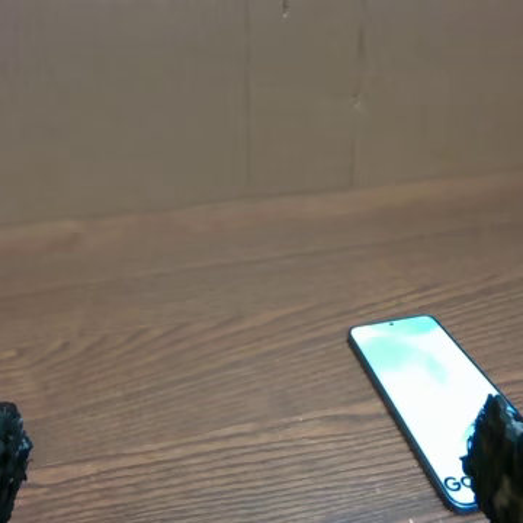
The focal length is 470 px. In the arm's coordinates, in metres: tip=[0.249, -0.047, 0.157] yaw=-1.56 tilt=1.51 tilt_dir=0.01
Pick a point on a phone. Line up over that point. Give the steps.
Phone: at (435, 387)
Going straight down, the gripper lands: below the image
Gap right in the image ≈ 0.120 m
Gap up in the image ≈ 0.170 m
Image right, in the arm's axes = (cos(yaw), sin(yaw)) = (cos(-1.56), sin(-1.56)) = (0.011, -1.000)
Image up, in the arm's axes = (-sin(yaw), cos(yaw)) = (1.000, 0.011)
Move = gap right * image right + gap up * image up = 0.120 * (0.011, -1.000) + 0.170 * (1.000, 0.011) = (0.171, -0.118) m
Target = tip + move = (0.249, -0.047) + (0.171, -0.118) = (0.420, -0.165) m
Length of the move = sqrt(0.171^2 + (-0.118)^2) = 0.208 m
Lined up already (within 0.02 m)? 0.208 >= 0.02, so no
